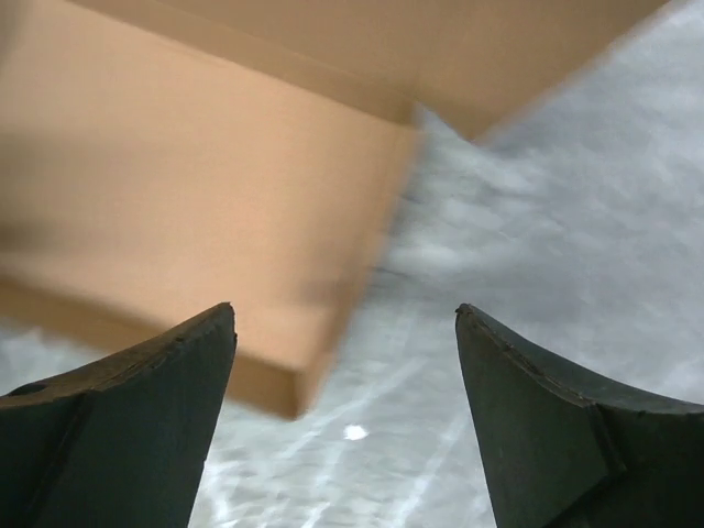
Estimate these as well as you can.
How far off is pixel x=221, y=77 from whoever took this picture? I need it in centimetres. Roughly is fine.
About 19 centimetres.
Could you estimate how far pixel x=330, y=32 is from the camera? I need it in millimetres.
About 183 millimetres.
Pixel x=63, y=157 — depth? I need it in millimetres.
About 198 millimetres.
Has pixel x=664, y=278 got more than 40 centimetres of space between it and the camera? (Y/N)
N.
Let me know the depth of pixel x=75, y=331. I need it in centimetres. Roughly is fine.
About 22 centimetres.
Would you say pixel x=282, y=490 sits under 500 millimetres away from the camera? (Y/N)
Y.
